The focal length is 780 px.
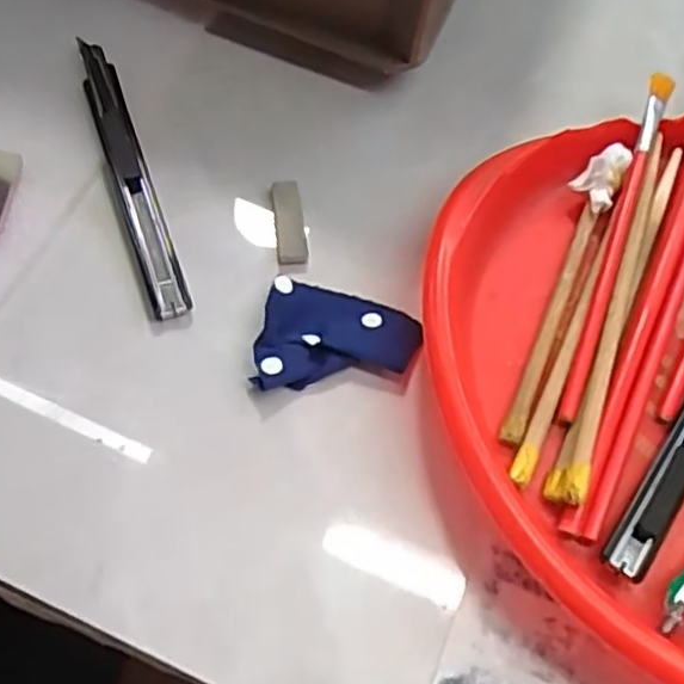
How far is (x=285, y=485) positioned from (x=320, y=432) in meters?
0.023

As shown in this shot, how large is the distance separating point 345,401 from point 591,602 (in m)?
0.108

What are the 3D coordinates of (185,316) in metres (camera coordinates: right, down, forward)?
(-0.061, -0.010, 0.304)

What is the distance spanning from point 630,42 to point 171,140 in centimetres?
25.9

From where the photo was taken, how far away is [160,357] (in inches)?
11.72

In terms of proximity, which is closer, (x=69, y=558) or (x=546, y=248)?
(x=69, y=558)

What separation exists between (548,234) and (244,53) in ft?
0.555

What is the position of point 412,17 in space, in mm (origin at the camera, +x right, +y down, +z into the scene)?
(30, -138, 327)

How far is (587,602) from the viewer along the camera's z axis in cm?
24.1

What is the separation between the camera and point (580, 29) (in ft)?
1.359

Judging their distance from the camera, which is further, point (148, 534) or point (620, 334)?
point (620, 334)

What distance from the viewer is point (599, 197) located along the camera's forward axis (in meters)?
0.324

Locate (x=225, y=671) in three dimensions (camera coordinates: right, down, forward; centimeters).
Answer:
(-3.7, 10.4, 25.4)

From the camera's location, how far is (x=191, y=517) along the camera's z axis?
0.902ft

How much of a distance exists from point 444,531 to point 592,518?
0.168 ft

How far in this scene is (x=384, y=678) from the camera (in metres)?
0.256

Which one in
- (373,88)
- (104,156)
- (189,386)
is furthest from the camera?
(373,88)

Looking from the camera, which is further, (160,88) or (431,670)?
(160,88)

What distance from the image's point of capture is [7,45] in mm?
353

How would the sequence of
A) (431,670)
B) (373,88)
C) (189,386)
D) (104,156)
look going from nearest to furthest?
(431,670) → (189,386) → (104,156) → (373,88)

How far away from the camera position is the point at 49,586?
0.259m

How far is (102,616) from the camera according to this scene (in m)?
0.257
